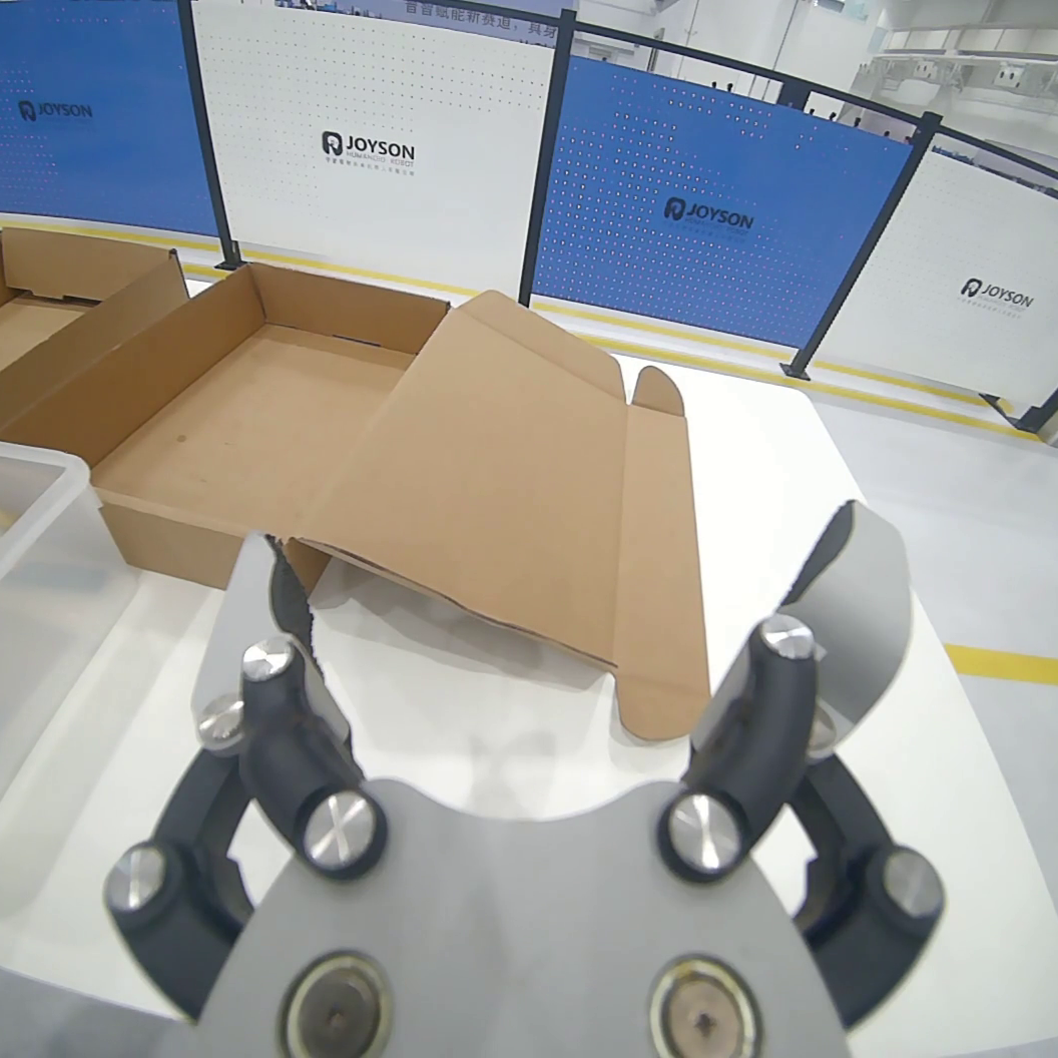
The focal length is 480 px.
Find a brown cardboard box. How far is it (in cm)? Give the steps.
Location: (473, 453)
Edges: (102, 356), (696, 558)
Size in pixels = sqrt((696 - 102)^2 + (558 - 356)^2) = 627 px
True size: about 47.9 cm
Distance = focal length * true size / size in pixels = 480 * 47.9 / 627 = 36.7 cm
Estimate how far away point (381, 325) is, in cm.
49.5
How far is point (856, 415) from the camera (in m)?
2.238
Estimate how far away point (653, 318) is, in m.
2.445
